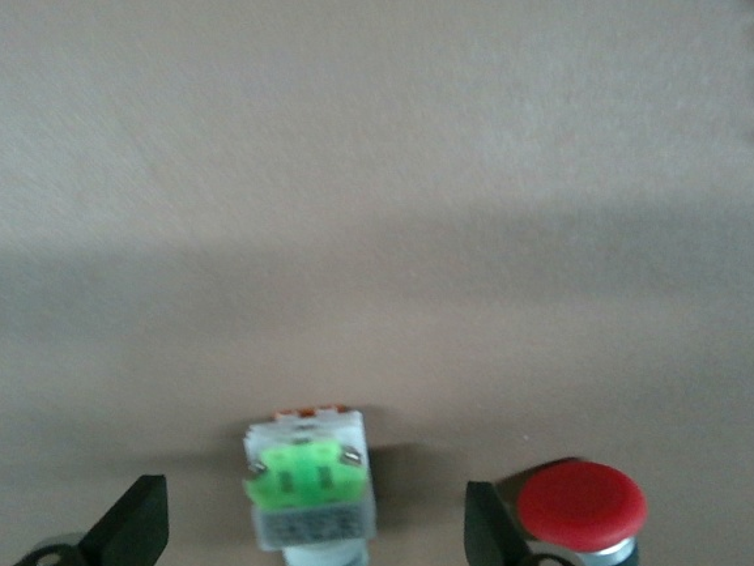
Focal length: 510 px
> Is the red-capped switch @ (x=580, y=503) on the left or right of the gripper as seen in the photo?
right
